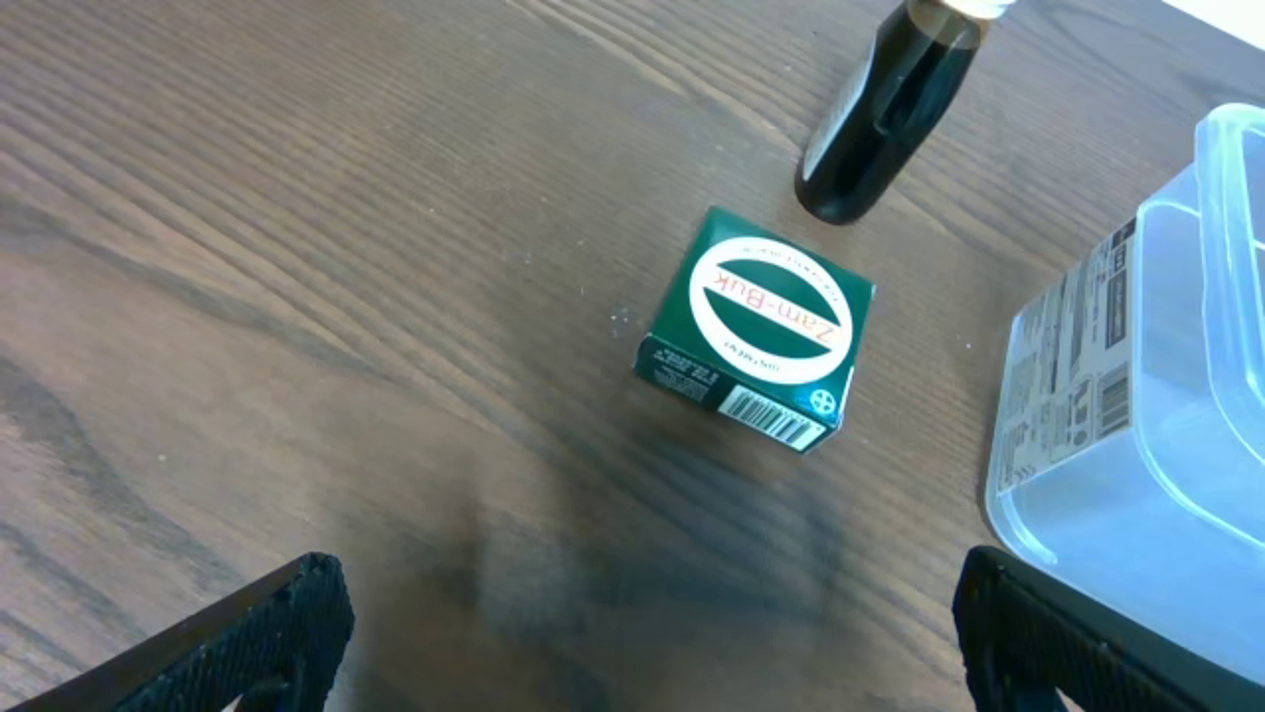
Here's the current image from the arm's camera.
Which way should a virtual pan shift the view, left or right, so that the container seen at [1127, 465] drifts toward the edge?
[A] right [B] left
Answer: B
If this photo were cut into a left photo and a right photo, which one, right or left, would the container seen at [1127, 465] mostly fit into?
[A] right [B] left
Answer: A
